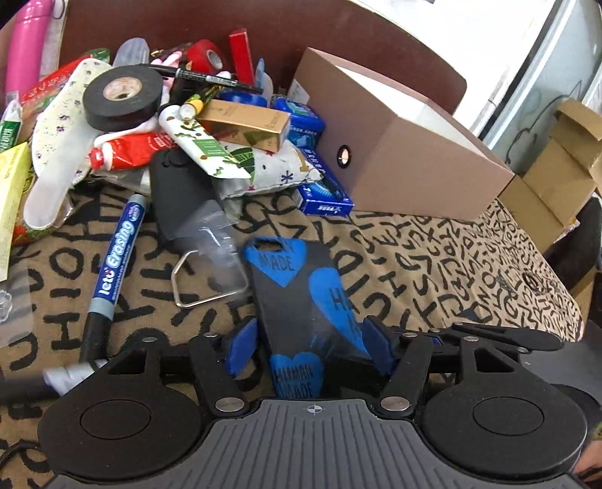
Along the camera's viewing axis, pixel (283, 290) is 0.170 m out.
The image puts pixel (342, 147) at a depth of 0.288 m.
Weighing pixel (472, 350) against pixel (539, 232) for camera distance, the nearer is pixel (472, 350).
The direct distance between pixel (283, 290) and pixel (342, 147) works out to 0.189 m.
